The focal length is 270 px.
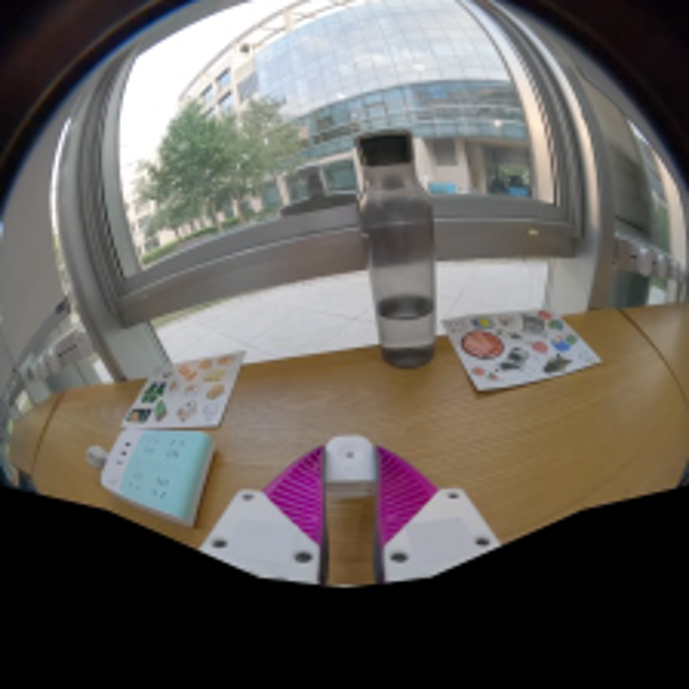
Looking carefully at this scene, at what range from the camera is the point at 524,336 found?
30.7cm

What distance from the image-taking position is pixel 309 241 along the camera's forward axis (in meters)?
0.342

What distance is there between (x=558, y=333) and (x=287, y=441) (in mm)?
382

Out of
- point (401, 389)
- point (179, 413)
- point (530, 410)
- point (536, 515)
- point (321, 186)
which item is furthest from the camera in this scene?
point (321, 186)

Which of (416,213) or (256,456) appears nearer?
(416,213)

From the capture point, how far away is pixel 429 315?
0.276m

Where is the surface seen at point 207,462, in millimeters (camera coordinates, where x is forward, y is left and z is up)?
(223, 137, -118)

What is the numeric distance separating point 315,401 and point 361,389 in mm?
53

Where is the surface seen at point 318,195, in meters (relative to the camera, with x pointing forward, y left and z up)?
(0.342, 0.038, 0.211)

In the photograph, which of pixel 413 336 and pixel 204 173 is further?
pixel 204 173

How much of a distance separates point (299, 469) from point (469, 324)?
0.320m

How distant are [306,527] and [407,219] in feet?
0.773

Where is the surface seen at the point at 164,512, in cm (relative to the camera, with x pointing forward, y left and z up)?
(15.3, 15.6, -14.5)

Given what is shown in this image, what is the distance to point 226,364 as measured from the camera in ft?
1.247

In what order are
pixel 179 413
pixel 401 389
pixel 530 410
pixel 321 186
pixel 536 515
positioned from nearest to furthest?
pixel 536 515 < pixel 530 410 < pixel 401 389 < pixel 179 413 < pixel 321 186

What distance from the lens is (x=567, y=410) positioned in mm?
197

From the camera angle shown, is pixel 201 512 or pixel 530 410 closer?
pixel 201 512

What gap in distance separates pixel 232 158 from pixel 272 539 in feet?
1.668

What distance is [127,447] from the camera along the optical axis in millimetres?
218

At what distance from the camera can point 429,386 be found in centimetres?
27.8

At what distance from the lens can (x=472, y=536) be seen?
0.064m

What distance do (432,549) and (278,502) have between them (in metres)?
0.061

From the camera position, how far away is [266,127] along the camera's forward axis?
32.6 centimetres
